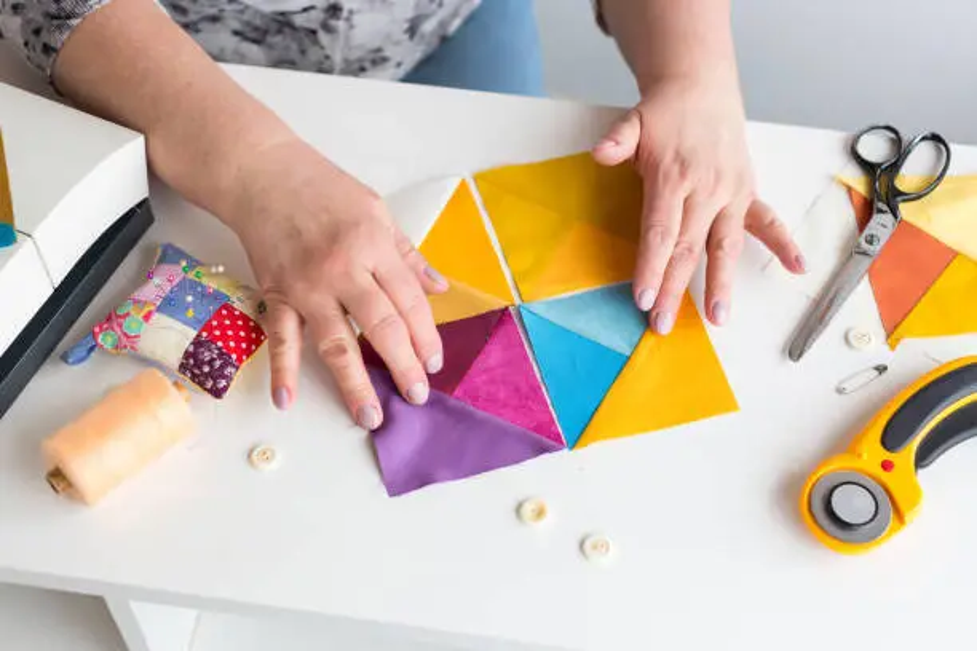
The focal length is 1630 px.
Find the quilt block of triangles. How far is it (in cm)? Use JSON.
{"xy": [540, 329], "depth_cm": 104.6}
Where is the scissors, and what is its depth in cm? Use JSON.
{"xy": [875, 225], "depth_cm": 108.9}
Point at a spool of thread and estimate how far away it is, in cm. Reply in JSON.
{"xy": [118, 437], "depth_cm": 94.6}
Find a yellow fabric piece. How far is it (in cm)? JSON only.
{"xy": [564, 222], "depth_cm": 110.1}
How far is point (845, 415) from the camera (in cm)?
101.2
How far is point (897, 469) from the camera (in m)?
0.972
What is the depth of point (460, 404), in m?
1.012
